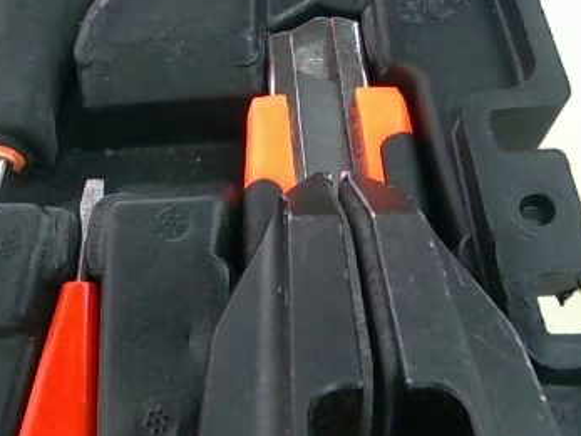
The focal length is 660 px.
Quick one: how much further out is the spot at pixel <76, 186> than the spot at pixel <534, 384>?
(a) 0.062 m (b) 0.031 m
(a)
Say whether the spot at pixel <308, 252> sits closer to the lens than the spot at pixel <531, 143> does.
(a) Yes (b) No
(a)
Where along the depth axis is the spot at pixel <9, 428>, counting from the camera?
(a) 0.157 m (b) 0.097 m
(b)
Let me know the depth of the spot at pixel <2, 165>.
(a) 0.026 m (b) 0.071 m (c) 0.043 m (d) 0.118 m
(d)
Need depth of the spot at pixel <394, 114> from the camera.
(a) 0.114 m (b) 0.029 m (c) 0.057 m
(a)
